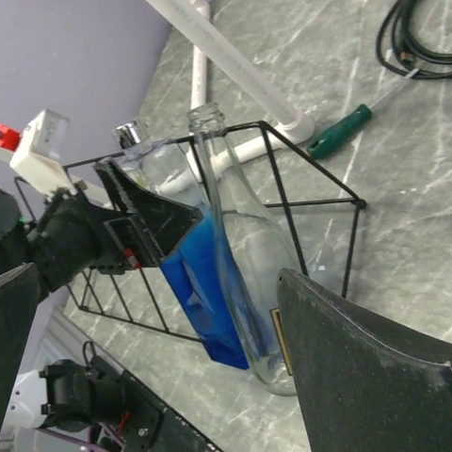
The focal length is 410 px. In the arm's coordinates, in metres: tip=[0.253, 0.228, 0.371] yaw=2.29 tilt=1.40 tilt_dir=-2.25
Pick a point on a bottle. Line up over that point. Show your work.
Bottle: at (256, 247)
Where the gripper would land: (441, 366)
Offset right in the picture ≈ -0.084 m
Offset up in the picture ≈ 0.098 m
Picture right, in the arm's axes = (cos(yaw), sin(yaw)) = (cos(2.29), sin(2.29)) = (-0.659, 0.752)
Picture up, in the arm's axes = (-sin(yaw), cos(yaw)) = (-0.752, -0.659)
Move = offset right · picture right + offset up · picture up = -0.084 · (-0.659, 0.752) + 0.098 · (-0.752, -0.659) = (-0.018, -0.128) m
New position = tip + move = (0.253, 0.228) + (-0.018, -0.128) = (0.235, 0.100) m
Distance to move = √((-0.018)² + (-0.128)²) = 0.129 m
Lined up before the move (within 0.02 m)? 0.129 ≥ 0.02, so no
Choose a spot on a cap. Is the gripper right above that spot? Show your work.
Cap: at (132, 134)
Where the gripper would land: (441, 366)
Offset right in the picture ≈ -0.140 m
Offset up in the picture ≈ 0.198 m
Picture right, in the arm's axes = (cos(yaw), sin(yaw)) = (cos(2.29), sin(2.29)) = (-0.659, 0.752)
Picture up, in the arm's axes = (-sin(yaw), cos(yaw)) = (-0.752, -0.659)
Move = offset right · picture right + offset up · picture up = -0.140 · (-0.659, 0.752) + 0.198 · (-0.752, -0.659) = (-0.057, -0.236) m
New position = tip + move = (0.253, 0.228) + (-0.057, -0.236) = (0.196, -0.008) m
Distance to move = √((-0.057)² + (-0.236)²) = 0.243 m
Lined up (within 0.02 m)? 0.243 ≥ 0.02, so no
